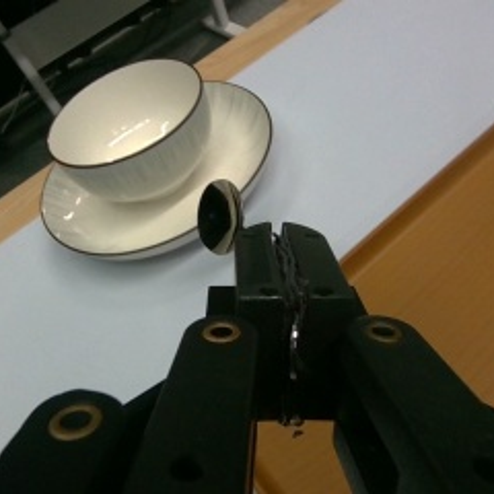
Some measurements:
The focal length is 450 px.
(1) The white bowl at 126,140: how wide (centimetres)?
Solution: 9.8cm
